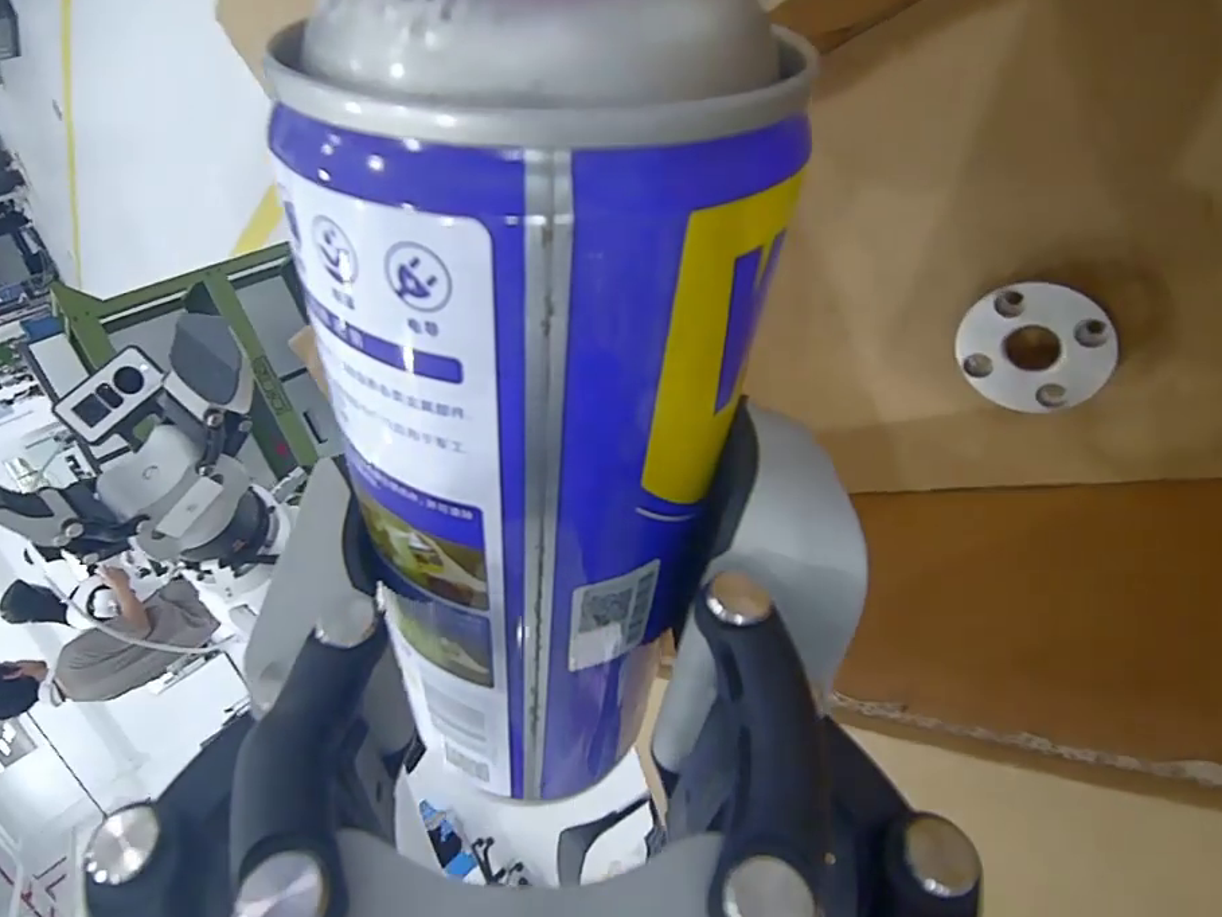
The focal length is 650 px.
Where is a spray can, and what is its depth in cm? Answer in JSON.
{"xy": [535, 340], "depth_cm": 6.9}
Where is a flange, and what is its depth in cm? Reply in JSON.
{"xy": [1034, 348], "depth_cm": 25.4}
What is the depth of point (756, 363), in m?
0.37
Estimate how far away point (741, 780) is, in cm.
6.9
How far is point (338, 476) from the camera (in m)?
0.11
